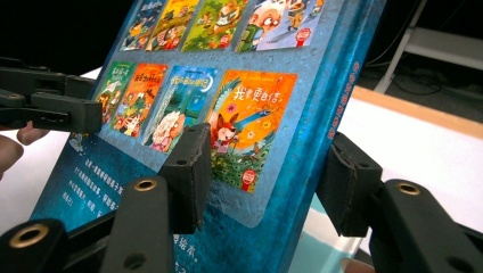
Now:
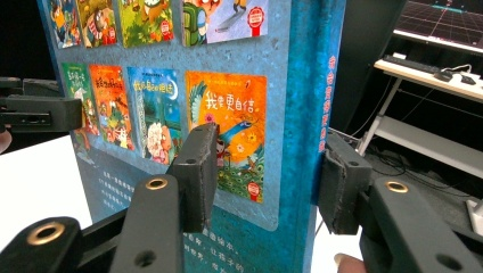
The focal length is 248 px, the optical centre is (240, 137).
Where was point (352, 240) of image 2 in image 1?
[356, 135]
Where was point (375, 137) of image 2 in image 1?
[405, 54]
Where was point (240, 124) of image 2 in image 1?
moved
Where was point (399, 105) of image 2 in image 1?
[435, 11]
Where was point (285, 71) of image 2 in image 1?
moved
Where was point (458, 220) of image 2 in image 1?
out of view
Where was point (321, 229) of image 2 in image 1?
hidden
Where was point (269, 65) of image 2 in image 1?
moved
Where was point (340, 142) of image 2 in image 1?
moved
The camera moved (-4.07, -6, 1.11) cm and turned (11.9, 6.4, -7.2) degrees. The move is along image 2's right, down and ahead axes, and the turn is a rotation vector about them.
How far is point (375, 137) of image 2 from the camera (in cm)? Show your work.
Same point in image 1: (405, 54)
Lens distortion: small
Corrected for the turn = (405, 54) rotated by (-11.9, -6.4, 7.2) degrees = (368, 129)
Disparity in y = 129 - 137 = -8 px, too small to triangulate
Depth by eye ≈ 200.3 cm
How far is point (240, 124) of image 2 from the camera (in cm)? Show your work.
Same point in image 1: it moved, so can't triangulate
Depth by eye ≈ 9.3 cm
